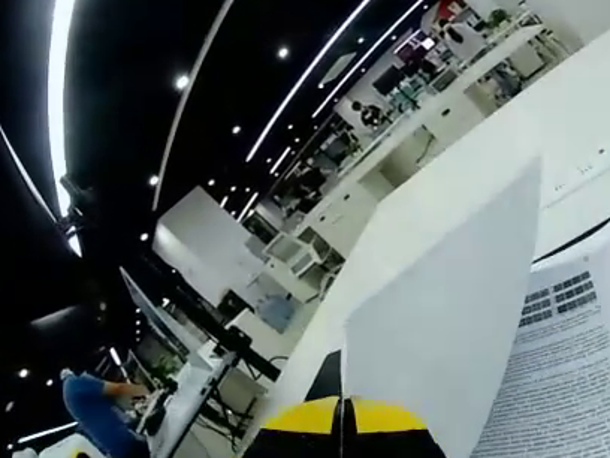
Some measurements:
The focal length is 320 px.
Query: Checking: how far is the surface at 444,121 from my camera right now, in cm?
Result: around 199.6 centimetres
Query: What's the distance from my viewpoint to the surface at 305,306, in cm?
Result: around 370.9 centimetres
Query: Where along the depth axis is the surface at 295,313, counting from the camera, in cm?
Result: around 384.9 centimetres
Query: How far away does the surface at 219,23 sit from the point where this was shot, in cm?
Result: around 234.8 centimetres
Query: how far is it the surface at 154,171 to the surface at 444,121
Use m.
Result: around 3.631 metres
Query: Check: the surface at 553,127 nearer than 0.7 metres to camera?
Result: yes
